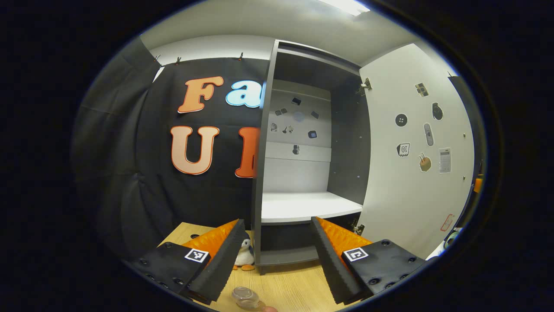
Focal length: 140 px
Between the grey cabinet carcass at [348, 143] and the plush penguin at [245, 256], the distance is 657 mm.
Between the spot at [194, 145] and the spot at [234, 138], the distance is 248 mm.
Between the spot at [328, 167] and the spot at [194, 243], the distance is 653 mm.
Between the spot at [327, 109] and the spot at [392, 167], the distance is 498 mm.
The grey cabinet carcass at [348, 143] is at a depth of 522 mm.
